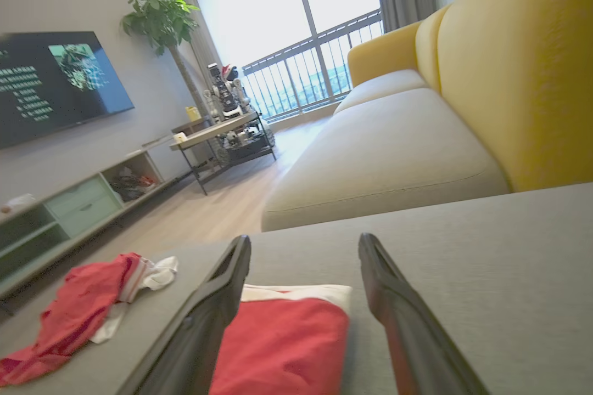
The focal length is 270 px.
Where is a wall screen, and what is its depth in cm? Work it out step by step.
Pixel: (36, 83)
Opposite edges: (21, 33), (53, 132)
Size in pixels = √((53 − 21)² + (132 − 33)²) = 104 px
Actual size ≈ 74.2 cm
Depth = focal length × actual size / size in pixels = 270 × 74.2 / 104 = 192.6 cm
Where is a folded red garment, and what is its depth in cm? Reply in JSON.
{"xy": [283, 346], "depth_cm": 18.5}
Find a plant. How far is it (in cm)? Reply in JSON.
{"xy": [160, 19], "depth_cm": 276.2}
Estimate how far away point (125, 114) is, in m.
2.473
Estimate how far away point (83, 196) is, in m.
1.861
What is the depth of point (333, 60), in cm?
314.4
